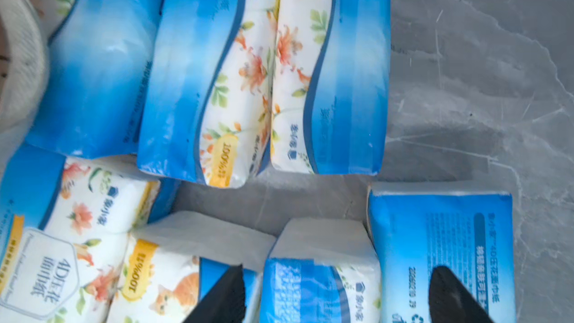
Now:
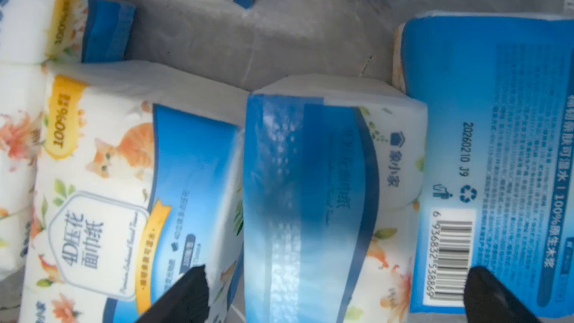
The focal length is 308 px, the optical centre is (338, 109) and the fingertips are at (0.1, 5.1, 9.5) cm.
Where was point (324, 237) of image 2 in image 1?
out of view
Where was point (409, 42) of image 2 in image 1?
[371, 208]
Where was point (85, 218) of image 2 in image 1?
out of view
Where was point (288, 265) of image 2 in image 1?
out of view
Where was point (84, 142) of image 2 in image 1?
[151, 288]
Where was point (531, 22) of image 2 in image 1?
[446, 198]
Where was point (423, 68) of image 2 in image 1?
[379, 229]
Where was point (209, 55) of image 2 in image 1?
[232, 203]
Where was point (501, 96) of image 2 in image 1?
[432, 249]
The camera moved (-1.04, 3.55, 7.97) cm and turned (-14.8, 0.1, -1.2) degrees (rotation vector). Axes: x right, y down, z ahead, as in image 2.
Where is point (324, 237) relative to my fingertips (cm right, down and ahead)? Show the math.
Match in image 1: out of view, so can't triangulate
Estimated depth ≈ 10.9 cm
Right of the camera ≈ -0.5 cm
Down from the camera ≈ 4.2 cm
Offset = (right, down, depth) - fingertips = (-0.5, 4.2, 10.9) - (0.1, 5.1, 9.5) = (-0.6, -0.9, 1.4) cm
Between the fingers? no
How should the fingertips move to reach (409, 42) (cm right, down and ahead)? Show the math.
Match in image 1: (371, 208)
Lens distortion: small, but non-square pixels can throw off triangulation
Estimated depth ≈ 13.6 cm
Right of the camera ≈ 3.1 cm
Down from the camera ≈ -2.8 cm
Offset = (right, down, depth) - fingertips = (3.1, -2.8, 13.6) - (0.1, 5.1, 9.5) = (3.0, -7.9, 4.1) cm
Between the fingers? no
